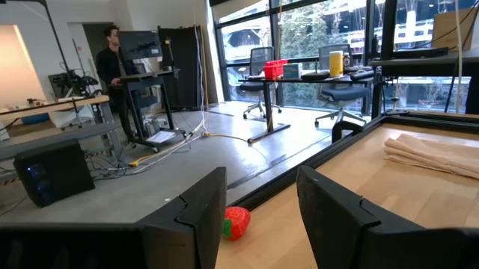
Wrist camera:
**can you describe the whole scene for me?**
a dark two-fingered gripper is over a light wooden table, with a red strawberry-like object near its left finger and a folded beige cloth off to the right. behind it is a room with a grey floor, desks, office chairs, loose cables and big windows. a person in dark clothes is standing at a desk on the left.

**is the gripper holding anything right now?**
doesn't look like it, the fingers are open

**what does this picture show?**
it's a gripper's view of a wooden tabletop with a red strawberry-like item and a folded cloth, in a workspace with desks, chairs and large windows.

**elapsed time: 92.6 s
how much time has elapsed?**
92.6 seconds have elapsed.

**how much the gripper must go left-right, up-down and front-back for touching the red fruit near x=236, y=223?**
left by 19 mm, down by 166 mm, forward by 172 mm

